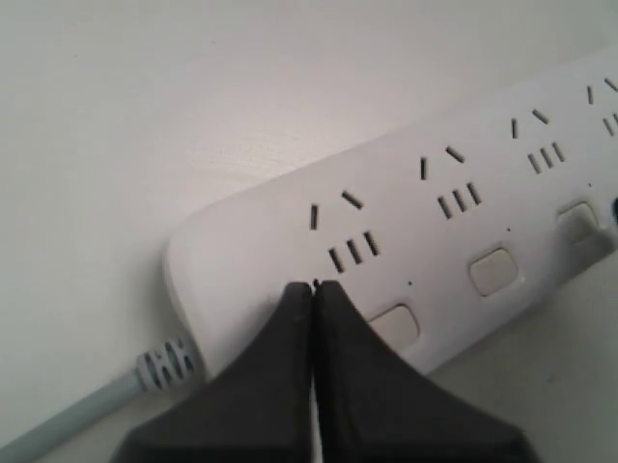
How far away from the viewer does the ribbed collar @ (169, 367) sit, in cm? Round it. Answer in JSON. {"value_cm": 13}
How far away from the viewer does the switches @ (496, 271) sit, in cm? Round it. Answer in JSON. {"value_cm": 16}
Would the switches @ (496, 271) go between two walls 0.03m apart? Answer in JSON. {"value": true}
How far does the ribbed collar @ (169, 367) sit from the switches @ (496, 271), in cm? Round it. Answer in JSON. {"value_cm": 11}
